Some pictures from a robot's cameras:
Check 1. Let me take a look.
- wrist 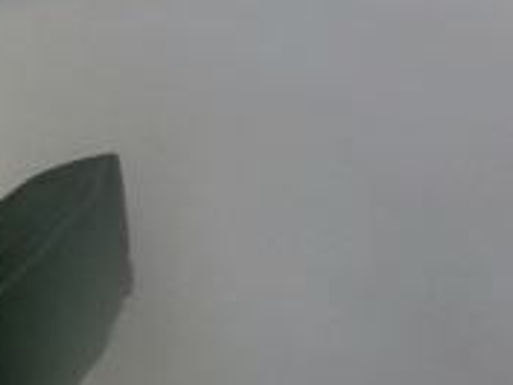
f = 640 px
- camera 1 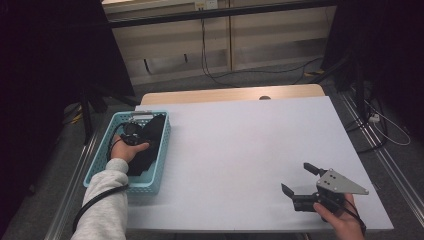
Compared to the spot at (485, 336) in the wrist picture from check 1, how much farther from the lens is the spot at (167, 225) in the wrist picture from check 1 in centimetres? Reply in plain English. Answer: It's 5.1 centimeters farther away.
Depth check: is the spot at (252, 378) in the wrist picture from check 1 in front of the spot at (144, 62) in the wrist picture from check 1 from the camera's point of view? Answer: yes
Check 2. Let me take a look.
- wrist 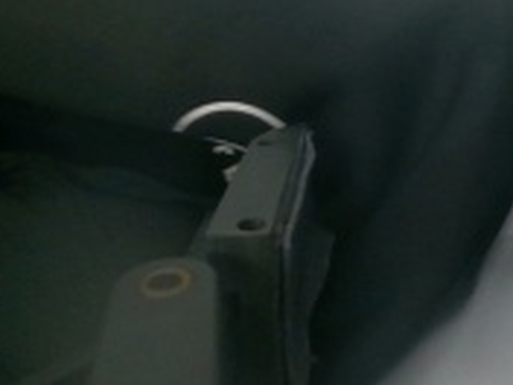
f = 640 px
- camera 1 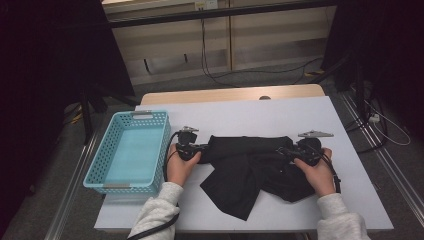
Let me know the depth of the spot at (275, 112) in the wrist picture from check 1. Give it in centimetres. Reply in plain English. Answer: Approximately 27.8 centimeters.
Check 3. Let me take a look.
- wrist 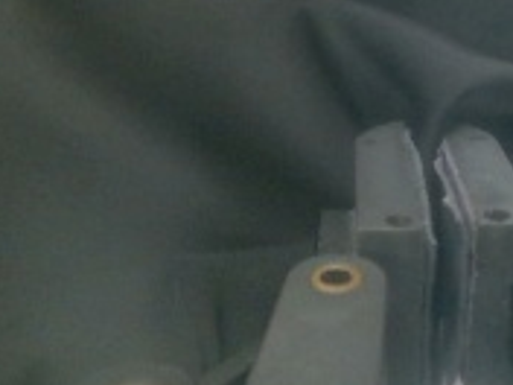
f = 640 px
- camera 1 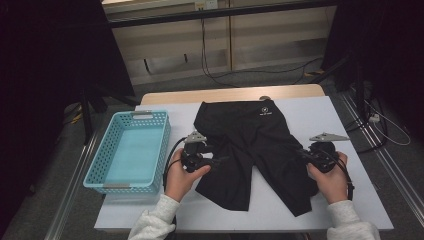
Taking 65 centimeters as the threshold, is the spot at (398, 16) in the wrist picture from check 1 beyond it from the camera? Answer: no
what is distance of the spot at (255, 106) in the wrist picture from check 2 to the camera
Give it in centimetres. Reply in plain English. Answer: Estimated at 11.2 centimeters.
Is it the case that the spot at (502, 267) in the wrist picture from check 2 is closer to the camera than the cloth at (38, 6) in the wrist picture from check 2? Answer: yes
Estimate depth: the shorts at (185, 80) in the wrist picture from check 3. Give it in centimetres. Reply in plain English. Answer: That's 16.4 centimeters.
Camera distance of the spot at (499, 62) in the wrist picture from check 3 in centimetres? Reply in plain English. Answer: I'd say 14.5 centimeters.
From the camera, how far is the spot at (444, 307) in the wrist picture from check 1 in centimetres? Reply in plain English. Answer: That's 18.8 centimeters.
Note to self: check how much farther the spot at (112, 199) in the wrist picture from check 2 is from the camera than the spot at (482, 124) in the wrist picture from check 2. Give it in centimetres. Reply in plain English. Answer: Depth difference is 2.1 centimeters.
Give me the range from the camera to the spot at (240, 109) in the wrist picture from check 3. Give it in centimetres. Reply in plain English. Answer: The spot at (240, 109) in the wrist picture from check 3 sits about 15.2 centimeters away.
